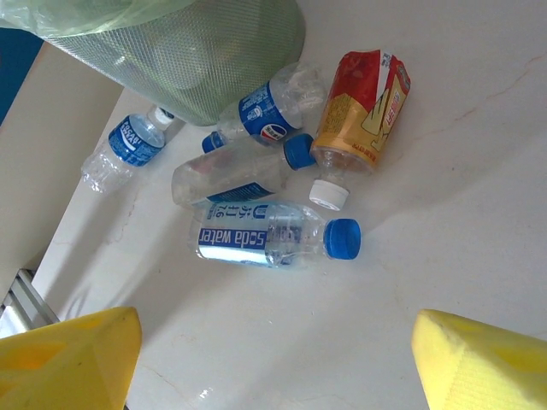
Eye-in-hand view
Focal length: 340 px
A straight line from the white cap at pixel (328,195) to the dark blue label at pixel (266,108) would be 11.3 cm long.
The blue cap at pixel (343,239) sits 25.4 cm from the camera.
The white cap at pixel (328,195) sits 27.7 cm from the camera.
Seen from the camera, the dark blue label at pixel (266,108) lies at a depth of 32.7 cm.
